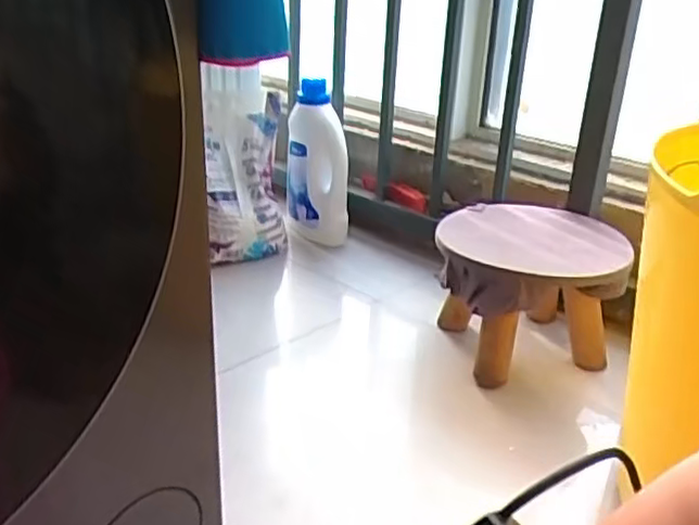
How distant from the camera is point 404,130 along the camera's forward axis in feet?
4.421

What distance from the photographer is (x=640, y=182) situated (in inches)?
42.72

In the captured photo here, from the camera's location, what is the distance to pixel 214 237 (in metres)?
1.206

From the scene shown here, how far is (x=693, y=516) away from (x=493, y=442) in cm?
70.2

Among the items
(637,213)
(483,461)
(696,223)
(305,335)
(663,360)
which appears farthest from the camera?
(305,335)

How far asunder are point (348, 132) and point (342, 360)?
1.652 ft

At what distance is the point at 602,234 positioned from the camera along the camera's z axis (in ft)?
3.192

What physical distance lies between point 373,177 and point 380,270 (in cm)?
23.3

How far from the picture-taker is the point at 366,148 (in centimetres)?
143.7

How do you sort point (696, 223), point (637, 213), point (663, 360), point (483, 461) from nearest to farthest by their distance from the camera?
point (696, 223) → point (663, 360) → point (483, 461) → point (637, 213)

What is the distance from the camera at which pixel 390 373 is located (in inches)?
43.26

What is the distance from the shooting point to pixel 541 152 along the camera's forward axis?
1192mm

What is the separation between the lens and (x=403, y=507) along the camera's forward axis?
979mm

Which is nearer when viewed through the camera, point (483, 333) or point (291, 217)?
point (483, 333)

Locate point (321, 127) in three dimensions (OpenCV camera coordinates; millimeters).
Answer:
(-50, -245, 1265)

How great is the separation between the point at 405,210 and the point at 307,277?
22.4cm

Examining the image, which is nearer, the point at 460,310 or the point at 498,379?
the point at 498,379

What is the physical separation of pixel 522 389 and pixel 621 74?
0.476 metres

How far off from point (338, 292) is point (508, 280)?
1.311 ft

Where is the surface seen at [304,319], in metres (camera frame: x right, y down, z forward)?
(-0.082, 0.104, 1.266)

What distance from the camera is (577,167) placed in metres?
1.141

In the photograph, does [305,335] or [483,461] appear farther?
[305,335]

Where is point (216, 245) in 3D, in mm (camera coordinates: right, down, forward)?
(-233, -29, 1218)
